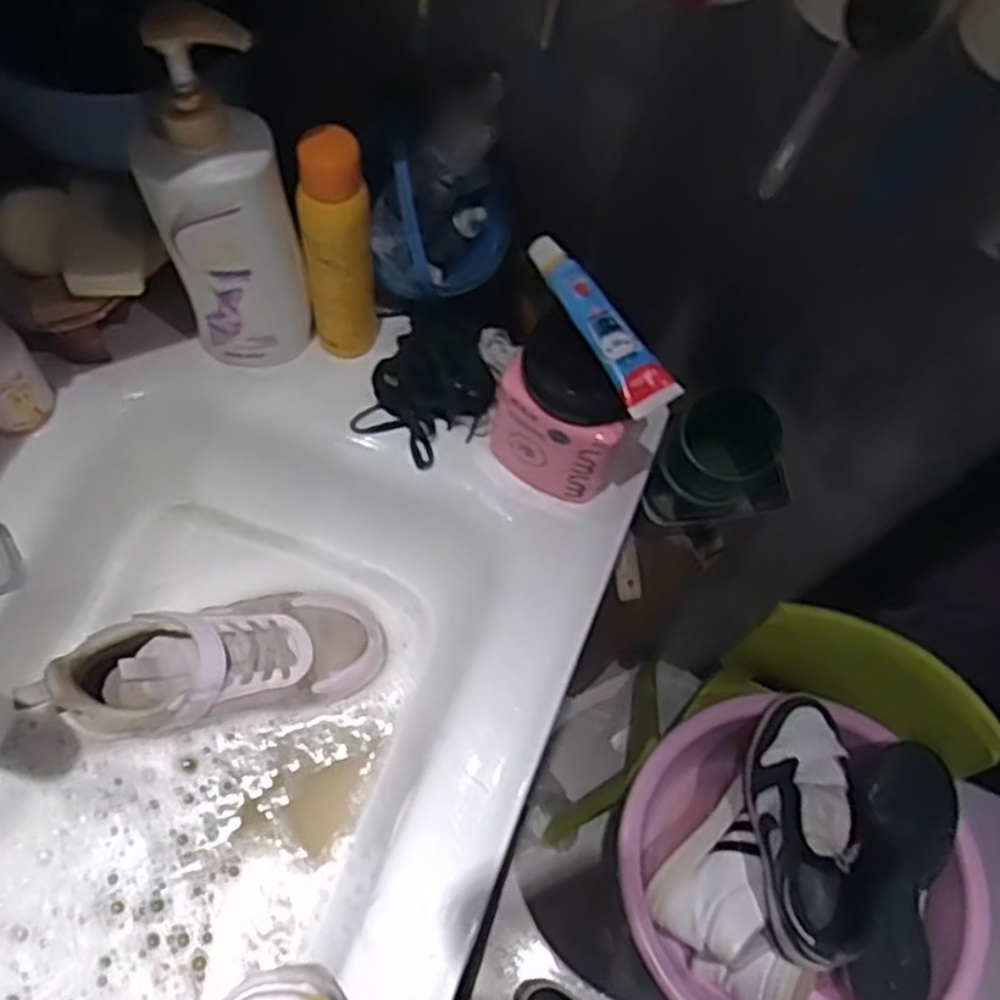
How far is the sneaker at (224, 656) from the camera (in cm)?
60.0
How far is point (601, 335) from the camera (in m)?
0.486
